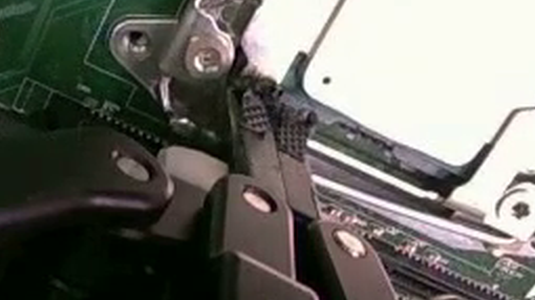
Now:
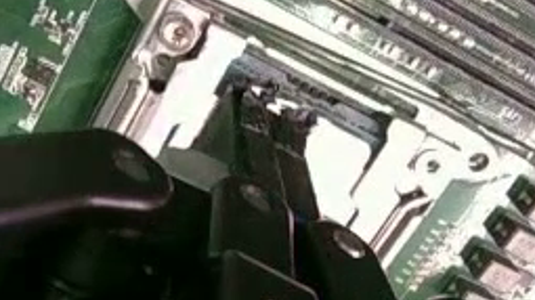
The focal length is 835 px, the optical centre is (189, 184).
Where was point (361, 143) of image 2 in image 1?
out of view
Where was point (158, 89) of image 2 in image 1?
out of view
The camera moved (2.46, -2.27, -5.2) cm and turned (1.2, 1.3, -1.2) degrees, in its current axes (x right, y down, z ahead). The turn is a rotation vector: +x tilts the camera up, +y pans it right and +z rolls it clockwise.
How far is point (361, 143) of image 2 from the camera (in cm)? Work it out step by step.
Match in image 1: out of view, so can't triangulate
Estimated depth ≈ 19.7 cm
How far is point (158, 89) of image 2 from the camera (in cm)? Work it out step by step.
Match in image 1: out of view, so can't triangulate
Estimated depth ≈ 19.2 cm
